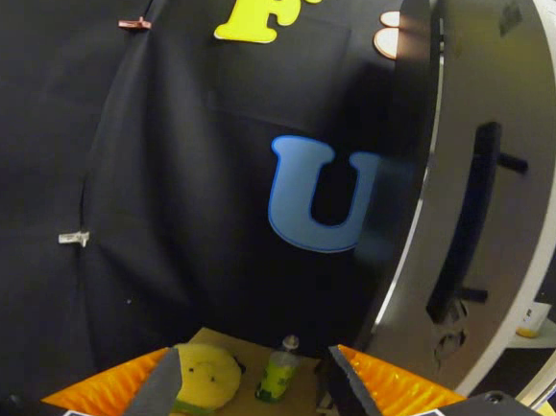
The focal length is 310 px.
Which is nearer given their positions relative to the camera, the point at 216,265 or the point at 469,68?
the point at 469,68

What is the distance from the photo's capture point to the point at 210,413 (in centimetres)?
44.1

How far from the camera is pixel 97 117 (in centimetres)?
69.6

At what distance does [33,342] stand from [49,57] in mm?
824

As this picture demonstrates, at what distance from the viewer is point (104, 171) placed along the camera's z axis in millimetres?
756

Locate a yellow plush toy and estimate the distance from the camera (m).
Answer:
(206, 378), 0.475 m

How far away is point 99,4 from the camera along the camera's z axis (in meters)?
0.54

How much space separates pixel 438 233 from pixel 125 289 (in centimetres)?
86.6

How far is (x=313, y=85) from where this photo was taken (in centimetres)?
74.2

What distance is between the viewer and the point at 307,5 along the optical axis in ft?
2.39

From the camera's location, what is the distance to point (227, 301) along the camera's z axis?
0.81 meters

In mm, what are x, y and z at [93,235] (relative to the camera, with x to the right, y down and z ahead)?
(-527, 90, 765)

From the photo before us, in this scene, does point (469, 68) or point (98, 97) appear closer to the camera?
point (469, 68)

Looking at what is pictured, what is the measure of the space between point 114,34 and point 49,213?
589mm

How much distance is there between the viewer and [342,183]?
0.74 metres

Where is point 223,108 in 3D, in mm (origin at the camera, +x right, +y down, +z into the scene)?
(-143, -303, 774)

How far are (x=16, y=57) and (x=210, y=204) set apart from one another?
652 mm
